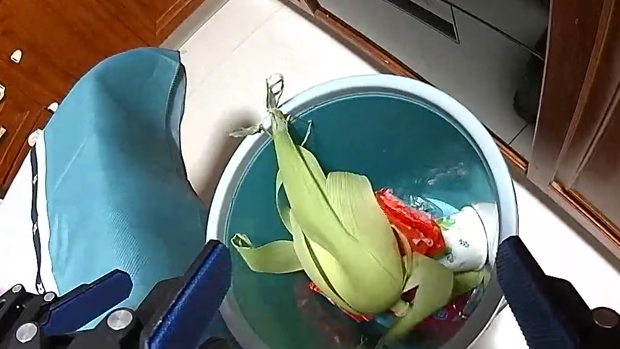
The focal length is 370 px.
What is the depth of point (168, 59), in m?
0.524
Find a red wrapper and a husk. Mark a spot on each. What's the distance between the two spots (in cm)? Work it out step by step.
Red wrapper: at (410, 220), depth ~ 28.1 cm
Husk: at (344, 238), depth ~ 28.1 cm
Offset in the image plane ~ 5.4 cm
Depth offset = 28.1 - 28.1 = 0.0 cm
Straight-line distance = sqrt(offset in the image plane**2 + depth offset**2) = sqrt(5.4**2 + 0.0**2) = 5.4 cm
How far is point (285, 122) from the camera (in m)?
0.296
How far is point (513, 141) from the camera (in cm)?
51.8
